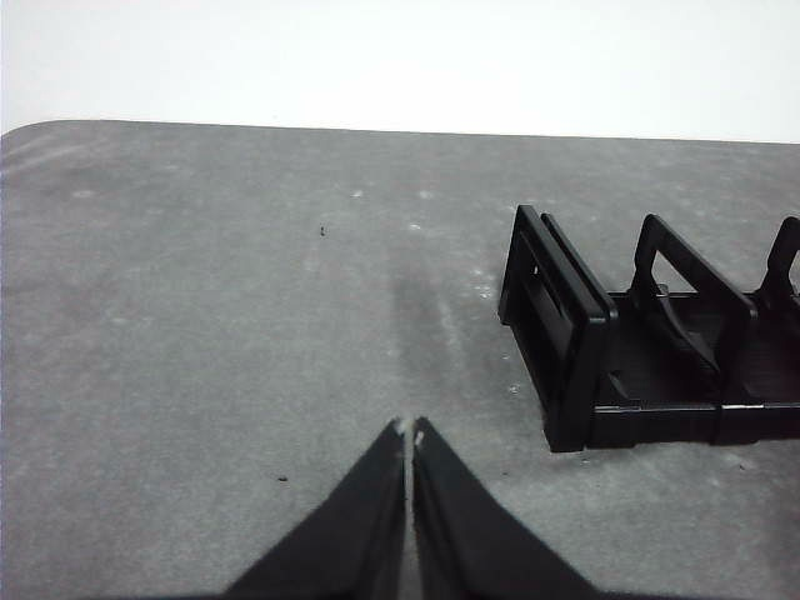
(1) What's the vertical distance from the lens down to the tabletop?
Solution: The camera is 21 cm above the tabletop.
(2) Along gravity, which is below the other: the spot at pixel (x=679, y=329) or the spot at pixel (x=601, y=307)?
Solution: Of the spot at pixel (x=679, y=329) and the spot at pixel (x=601, y=307), the spot at pixel (x=679, y=329) is lower.
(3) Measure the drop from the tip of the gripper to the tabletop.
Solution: The fingertips are 12 cm off the tabletop.
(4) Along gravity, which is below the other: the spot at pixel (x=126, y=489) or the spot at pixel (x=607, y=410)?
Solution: Of the spot at pixel (x=126, y=489) and the spot at pixel (x=607, y=410), the spot at pixel (x=126, y=489) is lower.
